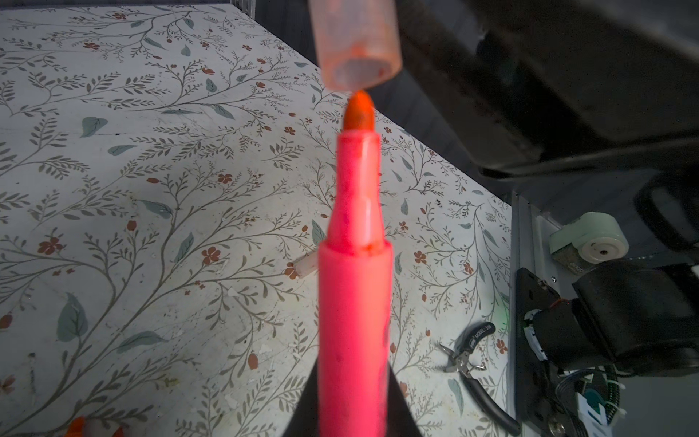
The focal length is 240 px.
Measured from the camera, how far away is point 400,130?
0.488 meters

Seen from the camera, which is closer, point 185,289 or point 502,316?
point 185,289

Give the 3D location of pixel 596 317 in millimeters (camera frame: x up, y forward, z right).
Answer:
(-90, 238, 239)

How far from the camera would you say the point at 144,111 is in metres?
0.283

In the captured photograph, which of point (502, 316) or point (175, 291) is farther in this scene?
point (502, 316)

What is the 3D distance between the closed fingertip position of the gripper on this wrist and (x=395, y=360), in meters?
0.163

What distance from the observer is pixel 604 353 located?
241 millimetres

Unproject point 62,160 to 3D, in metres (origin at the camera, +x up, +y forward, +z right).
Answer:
(0.049, 0.220, -0.259)

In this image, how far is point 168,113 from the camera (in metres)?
0.295

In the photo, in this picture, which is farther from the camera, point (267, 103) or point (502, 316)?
point (267, 103)

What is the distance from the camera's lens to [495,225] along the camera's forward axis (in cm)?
42.3

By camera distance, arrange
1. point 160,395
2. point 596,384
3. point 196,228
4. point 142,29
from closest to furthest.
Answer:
point 160,395, point 196,228, point 596,384, point 142,29

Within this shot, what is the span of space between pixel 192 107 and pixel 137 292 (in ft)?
0.747

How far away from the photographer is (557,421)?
0.061 m

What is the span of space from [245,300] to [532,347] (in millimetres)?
322

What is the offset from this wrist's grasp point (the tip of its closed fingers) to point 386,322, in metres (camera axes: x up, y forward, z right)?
(0.030, -0.041, 0.009)

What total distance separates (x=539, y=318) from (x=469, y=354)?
11.2 centimetres

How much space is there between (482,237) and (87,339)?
44.8 cm

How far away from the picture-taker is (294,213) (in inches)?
11.08

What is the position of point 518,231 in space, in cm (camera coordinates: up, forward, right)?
(-2.2, 44.1, 30.3)

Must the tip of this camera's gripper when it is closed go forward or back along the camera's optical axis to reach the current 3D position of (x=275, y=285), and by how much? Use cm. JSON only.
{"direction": "forward", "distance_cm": 13.5}

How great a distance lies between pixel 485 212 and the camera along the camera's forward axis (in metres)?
0.435

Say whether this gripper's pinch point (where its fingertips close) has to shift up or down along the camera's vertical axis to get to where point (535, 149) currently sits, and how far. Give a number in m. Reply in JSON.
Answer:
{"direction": "up", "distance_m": 0.068}

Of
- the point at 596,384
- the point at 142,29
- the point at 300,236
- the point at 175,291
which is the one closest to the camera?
the point at 175,291

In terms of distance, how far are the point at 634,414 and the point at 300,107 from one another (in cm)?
59.4

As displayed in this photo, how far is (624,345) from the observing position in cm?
21.3

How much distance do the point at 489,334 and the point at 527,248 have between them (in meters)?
0.216
